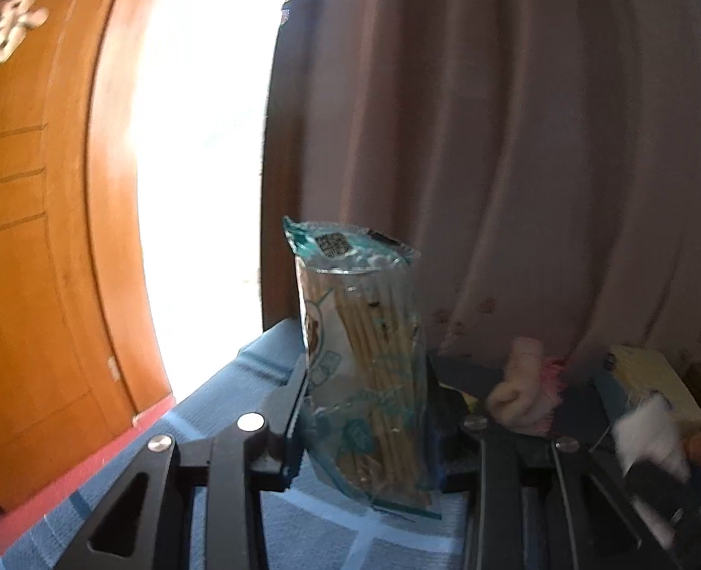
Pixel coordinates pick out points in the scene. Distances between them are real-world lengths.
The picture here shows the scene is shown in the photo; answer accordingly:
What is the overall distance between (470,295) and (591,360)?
16.5cm

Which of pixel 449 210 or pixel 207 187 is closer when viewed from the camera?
pixel 449 210

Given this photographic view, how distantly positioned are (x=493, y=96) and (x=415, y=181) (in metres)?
0.10

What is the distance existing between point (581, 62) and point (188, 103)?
89.8cm

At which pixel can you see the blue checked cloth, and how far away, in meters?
[322, 539], 0.132 meters

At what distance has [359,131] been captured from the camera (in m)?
0.23

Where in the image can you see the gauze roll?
(649, 426)

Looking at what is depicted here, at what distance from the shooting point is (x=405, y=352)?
10.0cm

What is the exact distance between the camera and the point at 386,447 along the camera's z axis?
84 millimetres

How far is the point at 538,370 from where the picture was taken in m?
0.23

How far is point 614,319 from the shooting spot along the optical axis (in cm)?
22.9

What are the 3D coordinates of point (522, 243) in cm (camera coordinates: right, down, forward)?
(14.4, -3.5, 23.2)

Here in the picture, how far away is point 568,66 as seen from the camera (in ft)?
0.51

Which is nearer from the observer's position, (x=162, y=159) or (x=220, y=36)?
(x=220, y=36)

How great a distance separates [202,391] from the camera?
0.774 ft

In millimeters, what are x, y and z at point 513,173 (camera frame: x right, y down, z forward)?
(123, -85, 203)

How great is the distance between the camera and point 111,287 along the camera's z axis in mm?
810

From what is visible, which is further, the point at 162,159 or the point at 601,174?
the point at 162,159
